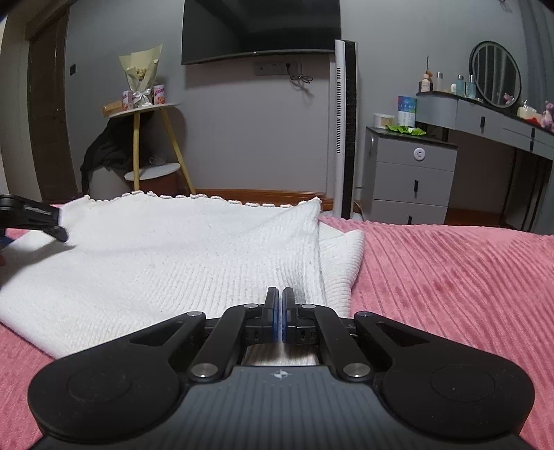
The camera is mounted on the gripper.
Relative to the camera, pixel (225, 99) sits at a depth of 56.8 in.
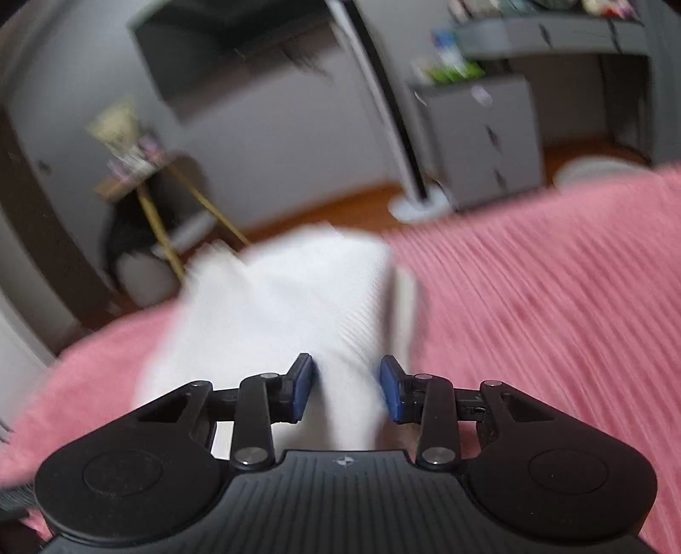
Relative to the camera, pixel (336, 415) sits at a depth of 5.0 in.
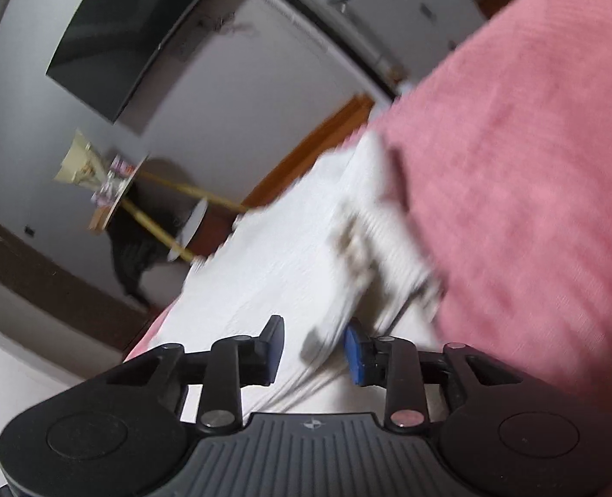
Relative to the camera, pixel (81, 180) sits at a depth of 51.5 in.
